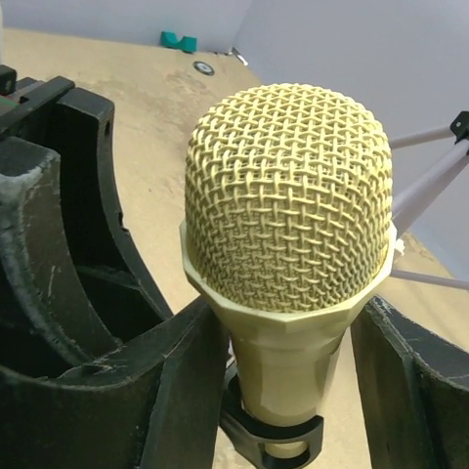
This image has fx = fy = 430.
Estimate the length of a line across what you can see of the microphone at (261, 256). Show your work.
Physical size ≈ 4.6 cm
Opposite edges: (183, 262), (393, 247)
Apparent size = √((393 − 183)² + (262 − 247)²) = 211 px
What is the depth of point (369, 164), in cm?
7.9
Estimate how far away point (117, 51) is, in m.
0.657
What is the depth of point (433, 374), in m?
0.070
